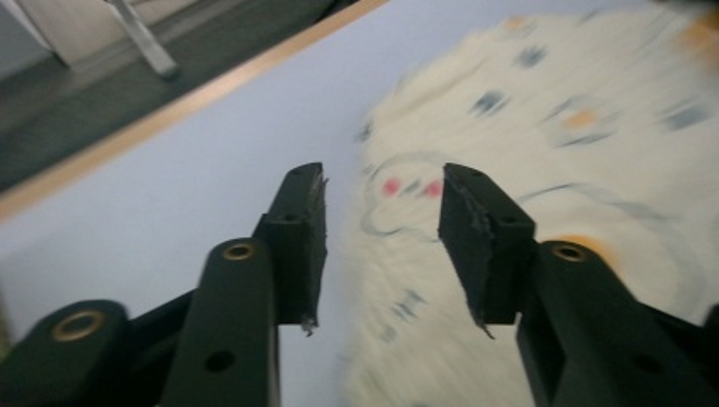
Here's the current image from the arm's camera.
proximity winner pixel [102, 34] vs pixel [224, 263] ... pixel [224, 263]
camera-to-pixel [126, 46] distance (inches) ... 53.7
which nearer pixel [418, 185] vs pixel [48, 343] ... pixel [48, 343]
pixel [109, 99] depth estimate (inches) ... 48.7
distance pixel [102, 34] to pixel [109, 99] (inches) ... 10.6
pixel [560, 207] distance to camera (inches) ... 8.9
